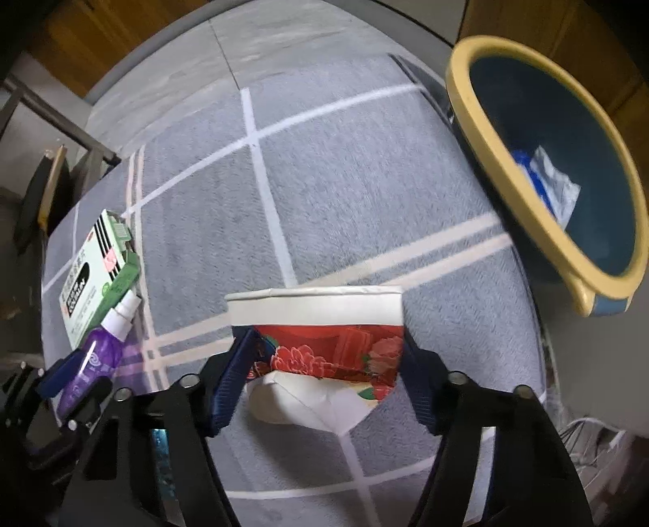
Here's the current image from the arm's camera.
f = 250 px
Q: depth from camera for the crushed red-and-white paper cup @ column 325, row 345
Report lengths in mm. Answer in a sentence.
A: The depth is 103 millimeters.
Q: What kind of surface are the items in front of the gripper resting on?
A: A grey plaid cloth
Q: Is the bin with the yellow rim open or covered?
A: The bin is open at the top.
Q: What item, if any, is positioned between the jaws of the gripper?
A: A red and white item with a floral pattern is between the jaws.
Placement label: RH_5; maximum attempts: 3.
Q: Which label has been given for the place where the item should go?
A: The placement label is RH_5.
